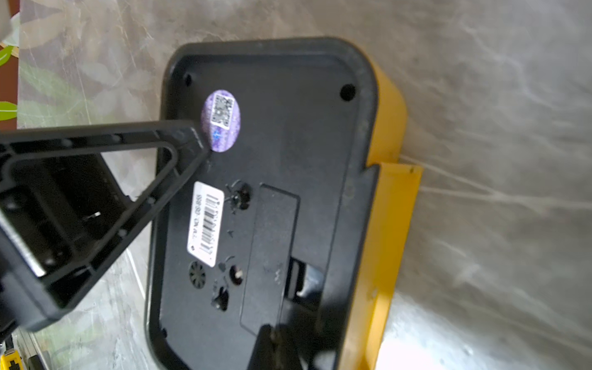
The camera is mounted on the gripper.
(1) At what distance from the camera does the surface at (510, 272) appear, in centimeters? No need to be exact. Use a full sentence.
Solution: The z-distance from the camera to the surface at (510, 272) is 10cm.
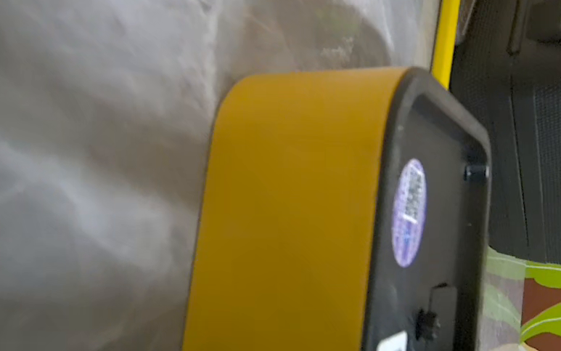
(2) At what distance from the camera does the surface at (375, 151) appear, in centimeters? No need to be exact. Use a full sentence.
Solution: The z-distance from the camera to the surface at (375, 151) is 8cm.
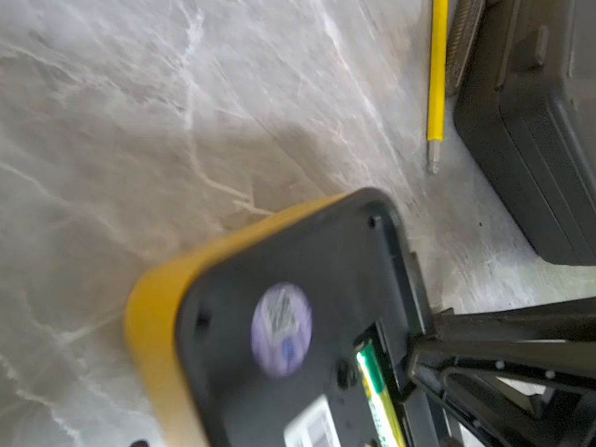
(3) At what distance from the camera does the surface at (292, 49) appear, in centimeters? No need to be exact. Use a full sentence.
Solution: The z-distance from the camera to the surface at (292, 49) is 18cm.
